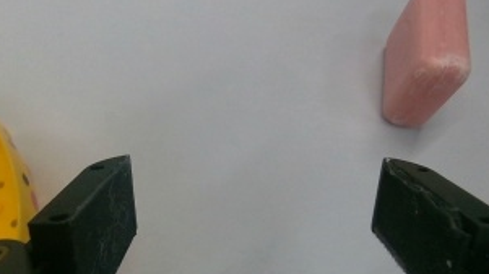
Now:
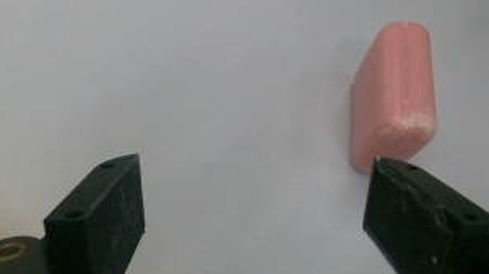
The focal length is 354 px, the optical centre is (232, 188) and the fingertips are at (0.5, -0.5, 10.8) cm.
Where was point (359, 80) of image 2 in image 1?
[392, 39]
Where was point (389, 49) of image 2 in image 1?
[425, 1]
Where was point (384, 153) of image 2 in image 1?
[417, 97]
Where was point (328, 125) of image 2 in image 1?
[360, 82]
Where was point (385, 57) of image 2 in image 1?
[422, 8]
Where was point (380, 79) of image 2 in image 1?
[416, 27]
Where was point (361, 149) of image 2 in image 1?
[393, 96]
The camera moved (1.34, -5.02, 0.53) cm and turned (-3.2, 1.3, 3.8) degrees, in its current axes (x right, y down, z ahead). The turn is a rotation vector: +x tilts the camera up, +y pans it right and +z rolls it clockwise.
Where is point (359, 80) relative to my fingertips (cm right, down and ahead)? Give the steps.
In image 1: (392, 39)
Lens distortion: small
Corrected for the turn = (392, 39) rotated by (3.2, -1.3, -3.8) degrees = (375, 6)
Shift in y = 6 − 80 = -74 px
Pixels from centre = 6 − 188 = -182 px
Depth = (focal length × move down − pixels from centre × move ahead) / shift = (354 × (-5.02) − (-182) × 0.53) / (-74) = (-1777.08 − (-96.46)) / (-74) = -1680.62 / (-74) = 22.7 cm
Right of the camera = (x − centre x) × depth / focal length = (359 − 232) × 22.7 / 354 = 8.1 cm
Down from the camera = (y − centre y) × depth / focal length = (80 − 188) × 22.7 / 354 = -6.9 cm
From the fingertips = (right, down, depth) − fingertips = (8.1, -6.9, 22.7) − (0.5, -0.5, 10.8) = (7.6, -6.4, 11.9) cm
If I closed now, would that point be between the fingertips? no
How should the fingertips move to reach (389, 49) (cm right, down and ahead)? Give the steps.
In image 1: (425, 1)
Lens distortion: small
Corrected for the turn = (425, 1) rotated by (3.2, -1.3, -3.8) degrees = (407, -35)
Shift in y = -35 − 49 = -84 px
Pixels from centre = -35 − 188 = -223 px
Depth = (focal length × move down − pixels from centre × move ahead) / shift = (354 × (-5.02) − (-223) × 0.53) / (-84) = (-1777.08 − (-118.19)) / (-84) = -1658.89 / (-84) = 19.7 cm
Right of the camera = (x − centre x) × depth / focal length = (389 − 232) × 19.7 / 354 = 8.7 cm
Down from the camera = (y − centre y) × depth / focal length = (49 − 188) × 19.7 / 354 = -7.7 cm
From the fingertips = (right, down, depth) − fingertips = (8.7, -7.7, 19.7) − (0.5, -0.5, 10.8) = (8.2, -7.2, 8.9) cm
If I closed now, would that point be between the fingertips? no
